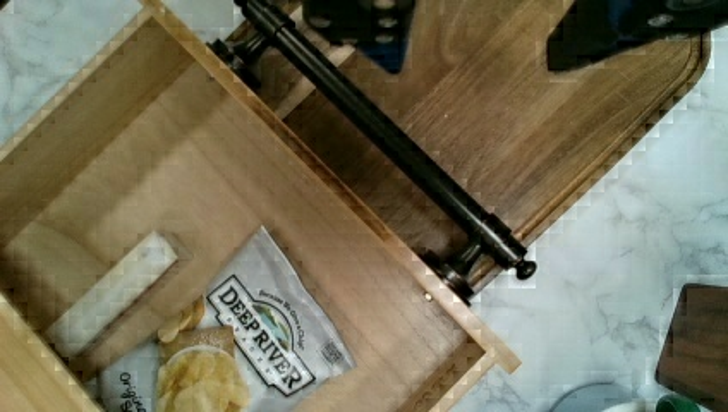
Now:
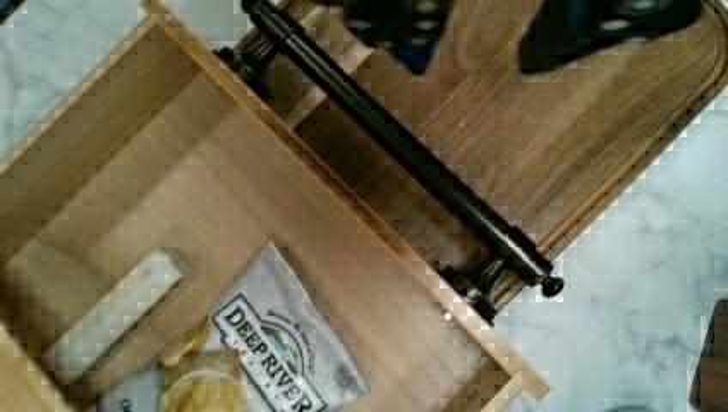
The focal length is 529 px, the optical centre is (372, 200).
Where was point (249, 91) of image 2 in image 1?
[240, 81]
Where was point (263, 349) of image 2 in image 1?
[255, 326]
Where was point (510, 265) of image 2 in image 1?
[487, 249]
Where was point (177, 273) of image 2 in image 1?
[173, 255]
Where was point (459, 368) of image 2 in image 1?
[439, 345]
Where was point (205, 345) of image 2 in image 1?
[200, 322]
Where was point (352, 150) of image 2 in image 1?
[341, 139]
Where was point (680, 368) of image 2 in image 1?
[648, 347]
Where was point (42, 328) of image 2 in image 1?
[42, 304]
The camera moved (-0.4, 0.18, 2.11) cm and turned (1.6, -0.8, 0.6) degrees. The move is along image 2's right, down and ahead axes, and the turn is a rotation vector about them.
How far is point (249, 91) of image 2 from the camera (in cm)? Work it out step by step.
In image 1: (240, 81)
Lens distortion: small
With the camera's turn undone = (240, 81) rotated by (-1.6, 0.8, -0.6) degrees = (247, 98)
Disparity in y = 98 − 91 = 7 px, too small to triangulate
Depth ≈ 35.2 cm
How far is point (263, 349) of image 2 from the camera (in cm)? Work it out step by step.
In image 1: (255, 326)
Lens distortion: small
With the camera's turn undone = (255, 326) rotated by (-1.6, 0.8, -0.6) degrees = (263, 343)
Disparity in y = 343 − 349 = -6 px, too small to triangulate
Depth ≈ 37.7 cm
